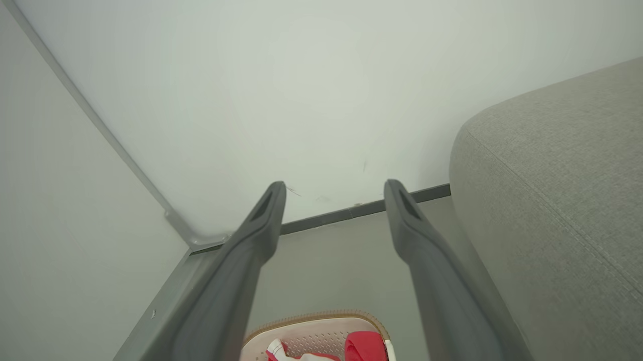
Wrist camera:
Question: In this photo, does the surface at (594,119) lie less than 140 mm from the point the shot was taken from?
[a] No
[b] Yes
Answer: [a]

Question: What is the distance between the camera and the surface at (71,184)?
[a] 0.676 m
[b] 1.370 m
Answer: [a]

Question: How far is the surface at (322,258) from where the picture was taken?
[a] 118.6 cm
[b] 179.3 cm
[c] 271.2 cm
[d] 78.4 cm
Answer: [d]

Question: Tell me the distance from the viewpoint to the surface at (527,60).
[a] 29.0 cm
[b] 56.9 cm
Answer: [b]

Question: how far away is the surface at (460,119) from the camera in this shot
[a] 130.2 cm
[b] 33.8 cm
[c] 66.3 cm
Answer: [c]

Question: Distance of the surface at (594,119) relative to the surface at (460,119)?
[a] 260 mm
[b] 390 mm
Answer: [b]

